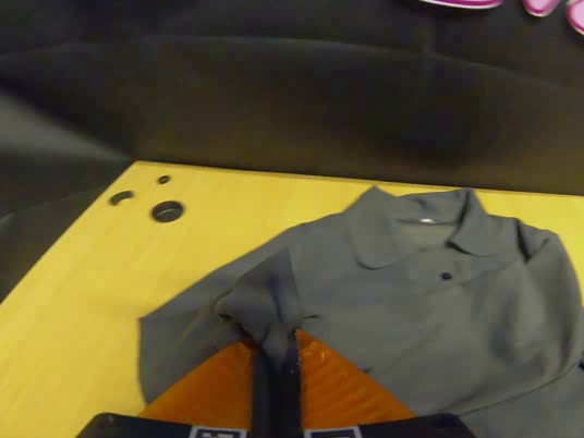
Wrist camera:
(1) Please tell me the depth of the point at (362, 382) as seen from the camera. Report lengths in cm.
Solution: 10.9 cm
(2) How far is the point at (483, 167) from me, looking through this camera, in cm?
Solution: 46.3 cm
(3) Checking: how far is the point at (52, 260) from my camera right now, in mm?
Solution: 398 mm
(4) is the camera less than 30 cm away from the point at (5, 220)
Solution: no
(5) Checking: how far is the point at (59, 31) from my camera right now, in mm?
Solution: 329 mm
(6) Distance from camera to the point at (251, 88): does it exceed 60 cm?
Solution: no
